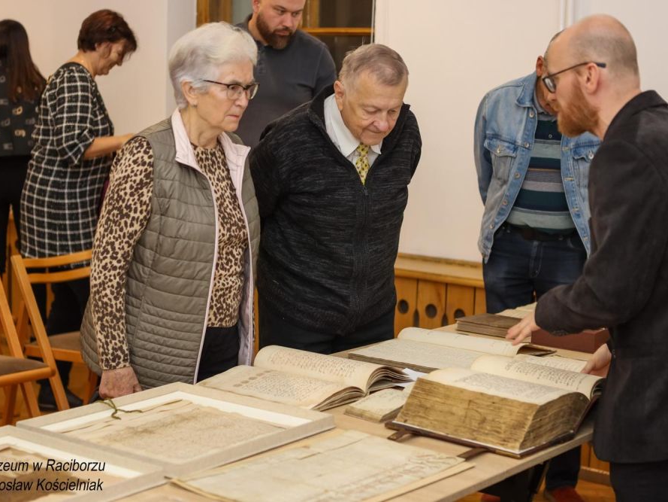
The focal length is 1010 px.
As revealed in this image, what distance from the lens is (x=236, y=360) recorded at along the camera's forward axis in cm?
289

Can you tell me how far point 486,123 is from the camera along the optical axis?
157 inches

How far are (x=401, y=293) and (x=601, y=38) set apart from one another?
114 inches

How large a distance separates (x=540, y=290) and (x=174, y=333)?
168 cm

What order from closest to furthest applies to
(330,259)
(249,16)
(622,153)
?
(622,153) < (330,259) < (249,16)

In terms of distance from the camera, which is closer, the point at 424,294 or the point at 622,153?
the point at 622,153

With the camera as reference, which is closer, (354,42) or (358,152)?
(358,152)

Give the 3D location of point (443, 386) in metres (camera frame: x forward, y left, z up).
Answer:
(2.20, -0.24, -0.29)

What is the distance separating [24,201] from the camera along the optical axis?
16.2 ft

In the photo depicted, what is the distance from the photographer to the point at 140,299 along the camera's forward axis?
2.66m

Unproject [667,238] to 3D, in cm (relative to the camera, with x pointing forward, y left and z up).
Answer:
(198, -65, 2)

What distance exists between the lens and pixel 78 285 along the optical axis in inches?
184

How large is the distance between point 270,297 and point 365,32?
98.2 inches

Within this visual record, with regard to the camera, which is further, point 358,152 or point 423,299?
point 423,299

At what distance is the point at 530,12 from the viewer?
4.58 metres

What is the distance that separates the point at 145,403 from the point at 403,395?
0.60 meters

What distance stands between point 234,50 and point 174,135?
27 centimetres

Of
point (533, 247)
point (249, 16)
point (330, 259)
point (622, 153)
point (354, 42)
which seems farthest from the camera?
point (354, 42)

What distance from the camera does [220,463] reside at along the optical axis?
1.90 m

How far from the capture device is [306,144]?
119 inches

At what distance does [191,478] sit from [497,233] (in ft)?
7.42

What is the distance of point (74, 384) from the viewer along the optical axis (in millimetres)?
5750

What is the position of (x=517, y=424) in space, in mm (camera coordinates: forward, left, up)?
(2067, -374, -354)
